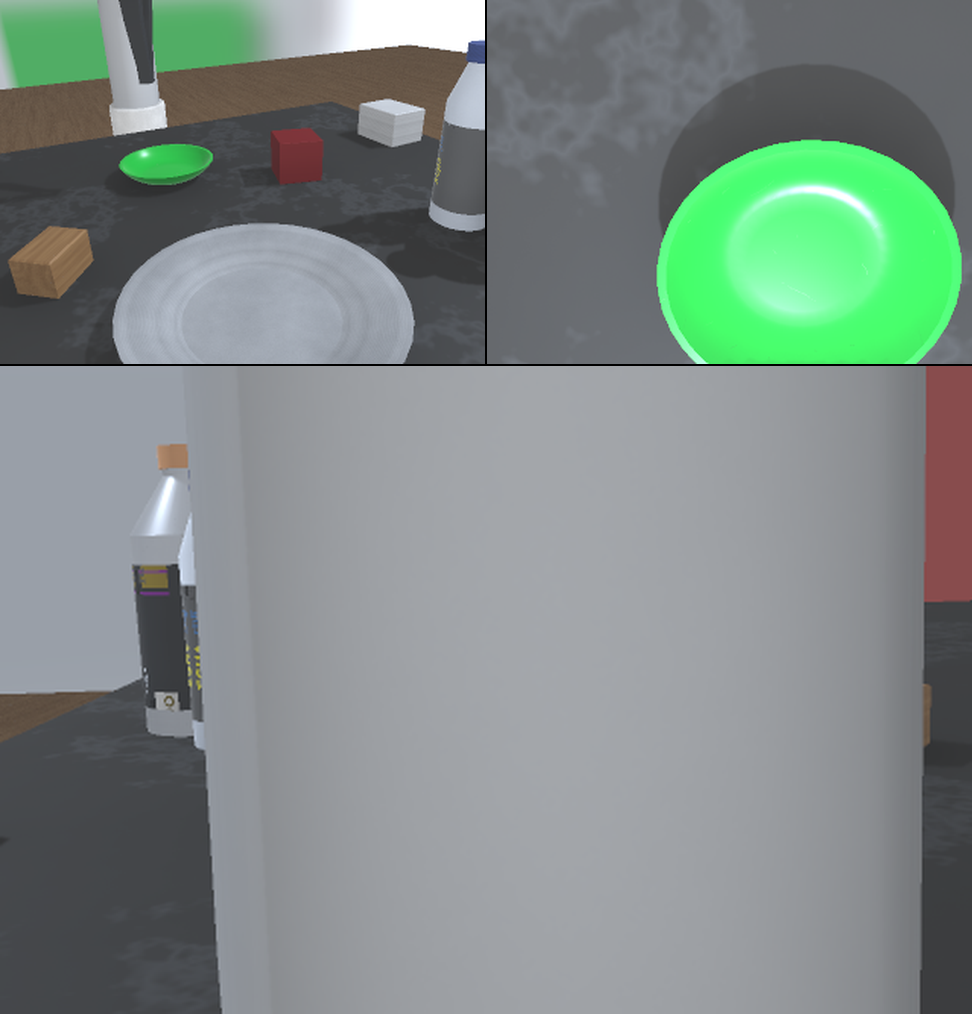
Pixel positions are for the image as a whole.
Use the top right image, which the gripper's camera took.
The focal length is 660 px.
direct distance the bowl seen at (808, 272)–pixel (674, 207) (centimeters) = 5.4
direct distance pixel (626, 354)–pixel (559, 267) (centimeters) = 4.6
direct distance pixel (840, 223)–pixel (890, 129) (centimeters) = 3.6
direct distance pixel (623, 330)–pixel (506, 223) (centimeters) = 6.1
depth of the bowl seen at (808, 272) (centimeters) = 23.7
